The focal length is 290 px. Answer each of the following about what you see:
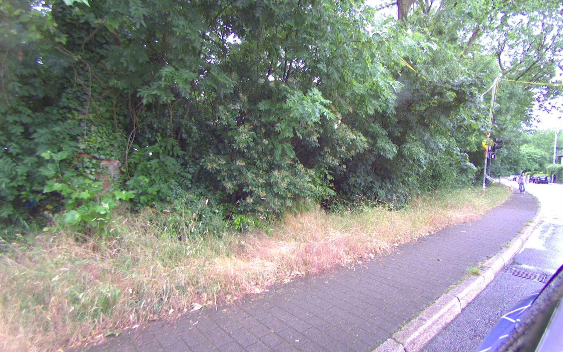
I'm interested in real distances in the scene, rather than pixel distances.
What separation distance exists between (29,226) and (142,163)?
1.46 metres

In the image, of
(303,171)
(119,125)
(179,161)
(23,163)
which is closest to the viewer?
(23,163)

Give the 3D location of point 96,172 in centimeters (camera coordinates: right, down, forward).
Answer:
(-243, -1, 390)

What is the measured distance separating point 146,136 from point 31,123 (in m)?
1.33

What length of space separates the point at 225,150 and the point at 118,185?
163 centimetres

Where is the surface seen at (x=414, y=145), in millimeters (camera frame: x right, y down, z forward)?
(3186, -608, 6762)

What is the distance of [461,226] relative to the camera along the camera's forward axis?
736 centimetres

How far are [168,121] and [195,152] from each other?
2.24 feet

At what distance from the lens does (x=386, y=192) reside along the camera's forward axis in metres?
8.94

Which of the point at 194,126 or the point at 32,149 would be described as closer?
the point at 32,149

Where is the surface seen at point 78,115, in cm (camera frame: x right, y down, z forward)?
(-247, -68, 361)

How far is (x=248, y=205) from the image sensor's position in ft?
16.2

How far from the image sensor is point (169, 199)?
4.29m

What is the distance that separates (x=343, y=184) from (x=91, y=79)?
6.56 metres

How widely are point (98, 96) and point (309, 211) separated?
14.7 feet

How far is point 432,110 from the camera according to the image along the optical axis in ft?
23.4

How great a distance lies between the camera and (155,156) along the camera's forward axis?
445 cm

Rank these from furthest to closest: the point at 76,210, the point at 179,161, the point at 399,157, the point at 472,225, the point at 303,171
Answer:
the point at 399,157 > the point at 472,225 > the point at 303,171 > the point at 179,161 > the point at 76,210

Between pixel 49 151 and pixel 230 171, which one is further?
pixel 230 171

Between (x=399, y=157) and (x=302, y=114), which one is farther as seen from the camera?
(x=399, y=157)

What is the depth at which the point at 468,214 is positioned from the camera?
842cm

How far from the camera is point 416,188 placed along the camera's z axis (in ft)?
35.6

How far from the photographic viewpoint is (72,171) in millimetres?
3434
